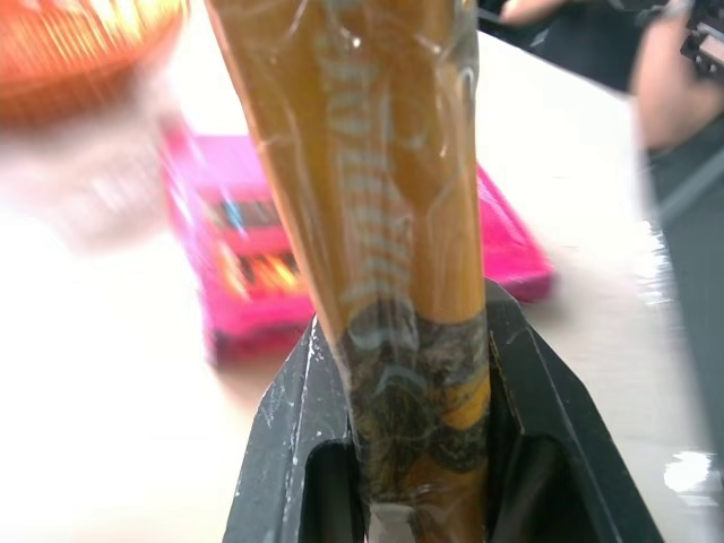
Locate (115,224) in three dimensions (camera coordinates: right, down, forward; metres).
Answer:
(-0.129, -0.025, 0.231)

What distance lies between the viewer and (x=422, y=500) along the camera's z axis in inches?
2.37

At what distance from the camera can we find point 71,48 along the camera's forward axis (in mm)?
274

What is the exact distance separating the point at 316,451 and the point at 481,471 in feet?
0.073

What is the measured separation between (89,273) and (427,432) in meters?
0.209

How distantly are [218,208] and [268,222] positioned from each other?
0.027 metres

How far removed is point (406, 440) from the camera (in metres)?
0.058

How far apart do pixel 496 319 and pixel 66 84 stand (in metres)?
0.296

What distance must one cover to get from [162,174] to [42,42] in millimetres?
119

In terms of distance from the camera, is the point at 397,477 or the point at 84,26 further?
the point at 84,26

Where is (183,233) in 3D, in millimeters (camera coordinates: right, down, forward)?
(-91, -20, 228)

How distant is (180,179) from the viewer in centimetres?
24.1

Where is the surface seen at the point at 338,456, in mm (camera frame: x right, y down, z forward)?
(-3, 24, 57)

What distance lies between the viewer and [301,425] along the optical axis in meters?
0.059

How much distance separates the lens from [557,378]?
0.203 feet

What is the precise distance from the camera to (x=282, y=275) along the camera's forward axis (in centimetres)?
20.9

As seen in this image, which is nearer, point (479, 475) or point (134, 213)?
point (479, 475)

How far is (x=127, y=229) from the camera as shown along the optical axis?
232 mm

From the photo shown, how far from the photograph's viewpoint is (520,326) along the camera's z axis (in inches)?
2.72

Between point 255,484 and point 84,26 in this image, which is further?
point 84,26

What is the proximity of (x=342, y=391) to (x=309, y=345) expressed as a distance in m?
0.011
